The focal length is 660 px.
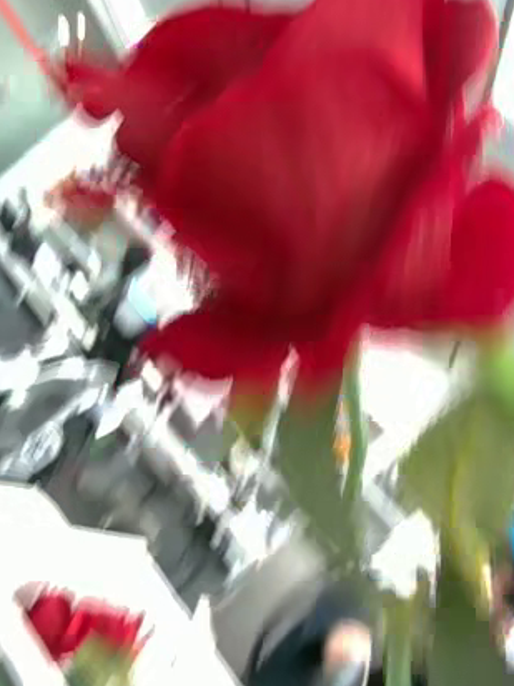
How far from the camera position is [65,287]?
2341 mm

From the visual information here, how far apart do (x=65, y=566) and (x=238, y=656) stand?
91.9cm

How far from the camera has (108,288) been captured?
238.6cm

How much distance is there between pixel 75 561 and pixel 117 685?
15.5cm

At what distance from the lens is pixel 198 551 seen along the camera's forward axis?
389.8 cm

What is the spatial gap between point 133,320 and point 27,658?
67.03 inches

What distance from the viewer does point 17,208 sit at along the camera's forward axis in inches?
83.17

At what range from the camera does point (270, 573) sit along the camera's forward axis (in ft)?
5.50

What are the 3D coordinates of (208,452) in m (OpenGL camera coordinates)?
(-0.230, -0.518, -3.074)

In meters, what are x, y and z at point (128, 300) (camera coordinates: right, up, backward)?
(-0.449, 0.148, -2.280)

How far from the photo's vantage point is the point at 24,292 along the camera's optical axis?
5571 mm

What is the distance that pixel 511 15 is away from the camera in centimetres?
249.6

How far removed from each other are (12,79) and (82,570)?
20.905 feet

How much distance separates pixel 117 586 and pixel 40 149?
6.24m

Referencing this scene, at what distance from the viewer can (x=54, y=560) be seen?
71.5 centimetres

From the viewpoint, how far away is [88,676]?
0.71m

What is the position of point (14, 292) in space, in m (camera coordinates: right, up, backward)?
(-2.081, 0.434, -5.529)
